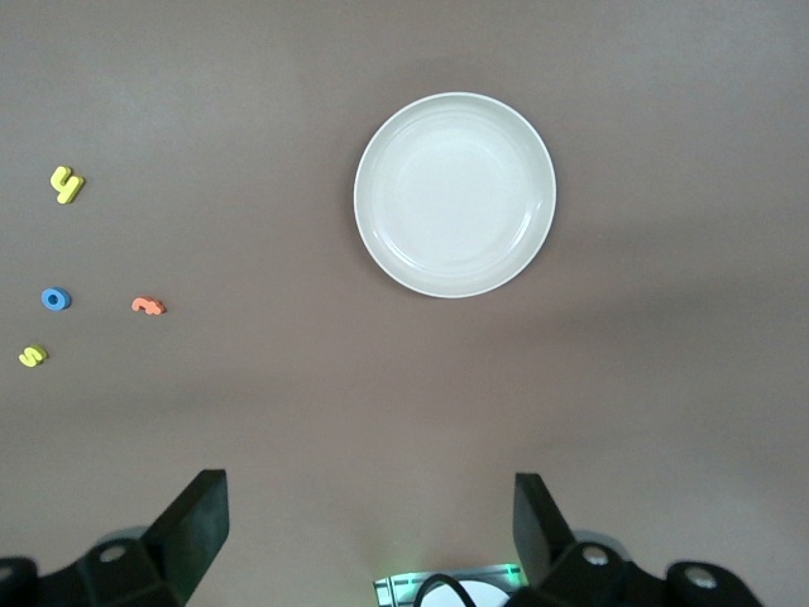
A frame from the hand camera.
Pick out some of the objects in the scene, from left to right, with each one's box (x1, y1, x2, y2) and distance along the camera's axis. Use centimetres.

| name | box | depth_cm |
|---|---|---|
| blue letter o | [42, 287, 71, 311] | 53.3 |
| white plate | [354, 92, 556, 297] | 49.7 |

